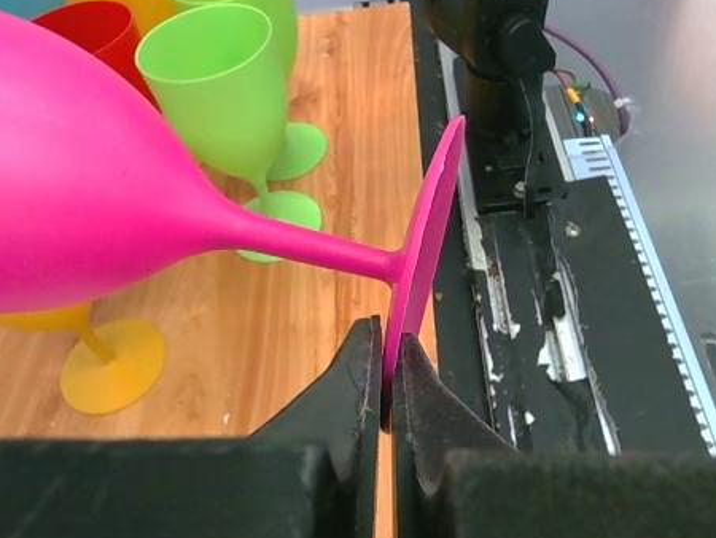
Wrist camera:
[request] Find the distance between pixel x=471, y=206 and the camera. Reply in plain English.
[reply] Estimated at 48.3 centimetres.
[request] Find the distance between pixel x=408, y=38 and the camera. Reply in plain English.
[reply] Estimated at 63.8 centimetres.
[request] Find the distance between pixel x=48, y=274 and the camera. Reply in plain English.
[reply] Estimated at 14.0 centimetres.
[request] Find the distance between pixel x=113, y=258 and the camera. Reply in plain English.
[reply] Estimated at 14.3 centimetres.
